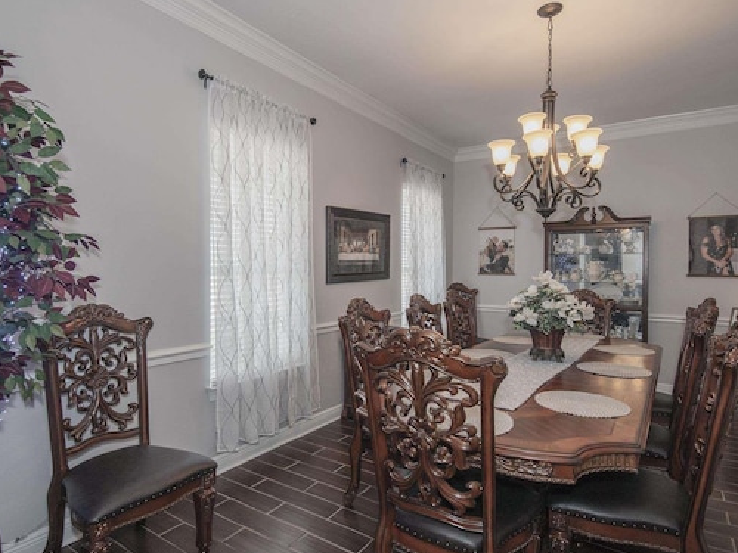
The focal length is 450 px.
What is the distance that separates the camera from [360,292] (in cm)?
428

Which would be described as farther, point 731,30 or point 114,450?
point 731,30

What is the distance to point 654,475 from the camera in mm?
1880

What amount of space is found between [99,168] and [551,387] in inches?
99.7

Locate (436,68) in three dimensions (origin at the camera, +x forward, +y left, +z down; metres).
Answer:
(3.55, -0.53, -1.66)

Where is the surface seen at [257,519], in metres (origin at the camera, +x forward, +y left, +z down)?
(2.39, 0.60, 1.31)

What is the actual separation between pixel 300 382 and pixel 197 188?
1.64 metres

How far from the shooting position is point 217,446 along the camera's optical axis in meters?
2.87

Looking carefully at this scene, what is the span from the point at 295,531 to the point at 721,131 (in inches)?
208

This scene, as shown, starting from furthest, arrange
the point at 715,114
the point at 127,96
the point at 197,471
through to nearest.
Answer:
1. the point at 715,114
2. the point at 127,96
3. the point at 197,471

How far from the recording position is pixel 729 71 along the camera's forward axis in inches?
142

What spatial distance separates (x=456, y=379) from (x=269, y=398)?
2.06 meters

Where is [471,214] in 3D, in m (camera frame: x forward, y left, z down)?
(5.99, -1.37, -0.83)

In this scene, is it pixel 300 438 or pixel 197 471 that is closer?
pixel 197 471

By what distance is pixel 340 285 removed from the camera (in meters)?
4.00

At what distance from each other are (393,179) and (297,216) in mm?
1642

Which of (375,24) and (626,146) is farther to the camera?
(626,146)

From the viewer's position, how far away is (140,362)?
2224 mm

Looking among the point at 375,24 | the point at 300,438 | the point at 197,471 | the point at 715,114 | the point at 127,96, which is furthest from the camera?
the point at 715,114

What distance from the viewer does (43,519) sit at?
209cm

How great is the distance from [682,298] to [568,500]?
13.0 feet

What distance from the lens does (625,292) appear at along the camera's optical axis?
4839 mm

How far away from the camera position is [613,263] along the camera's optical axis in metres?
4.91
